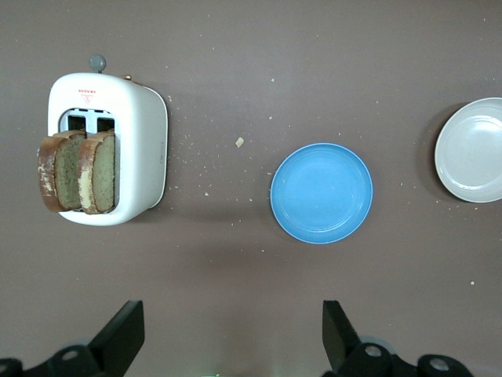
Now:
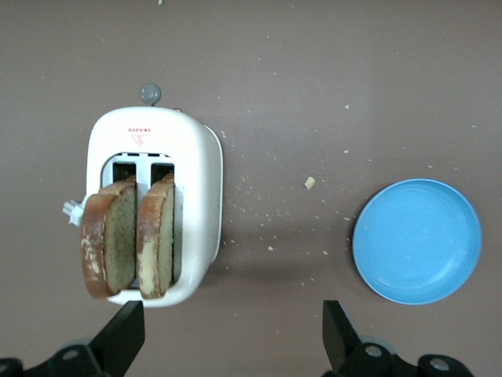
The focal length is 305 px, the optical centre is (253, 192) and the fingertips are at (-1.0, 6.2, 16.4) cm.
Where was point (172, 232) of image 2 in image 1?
[113, 170]
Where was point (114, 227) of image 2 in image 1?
[64, 161]
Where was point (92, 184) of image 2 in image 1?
[52, 131]
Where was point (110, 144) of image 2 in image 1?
[64, 101]
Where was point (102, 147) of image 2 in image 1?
[59, 103]
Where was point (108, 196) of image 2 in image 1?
[59, 138]
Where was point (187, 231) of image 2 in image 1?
[123, 169]
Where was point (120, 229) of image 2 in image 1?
[70, 164]
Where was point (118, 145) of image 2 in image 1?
[71, 102]
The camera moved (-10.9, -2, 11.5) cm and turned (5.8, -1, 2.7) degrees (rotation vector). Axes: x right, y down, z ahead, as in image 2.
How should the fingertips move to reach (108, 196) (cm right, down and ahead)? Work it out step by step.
In image 1: (59, 138)
Lens distortion: too large to triangulate
Depth ≈ 26.3 cm
Right of the camera = (x - centre x) × depth / focal length = (108 - 253) × 26.3 / 305 = -12.5 cm
Down from the camera = (y - centre y) × depth / focal length = (196 - 192) × 26.3 / 305 = 0.3 cm
From the fingertips = (right, down, depth) - fingertips = (-12.5, 0.3, 26.3) - (-1.0, 6.2, 16.4) = (-11.5, -5.9, 9.9) cm
Between the fingers? no
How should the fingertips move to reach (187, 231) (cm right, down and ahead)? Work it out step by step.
In image 1: (123, 169)
Lens distortion: small
Corrected for the turn = (123, 169) rotated by (-5.8, 1, -2.7) degrees = (129, 206)
Parallax in x = 129 - 187 = -58 px
Pixels from centre = 129 - 253 = -124 px
Depth = (focal length × move right - pixels from centre × move ahead) / parallax = (305 × (-10.9) - (-124) × 11.5) / (-58) = (-3324.5 - (-1426)) / (-58) = -1898.5 / (-58) = 32.7 cm
Right of the camera = (x - centre x) × depth / focal length = (187 - 253) × 32.7 / 305 = -7.1 cm
Down from the camera = (y - centre y) × depth / focal length = (231 - 192) × 32.7 / 305 = 4.2 cm
From the fingertips = (right, down, depth) - fingertips = (-7.1, 4.2, 32.7) - (-1.0, 6.2, 16.4) = (-6.1, -2.0, 16.3) cm
Between the fingers? no
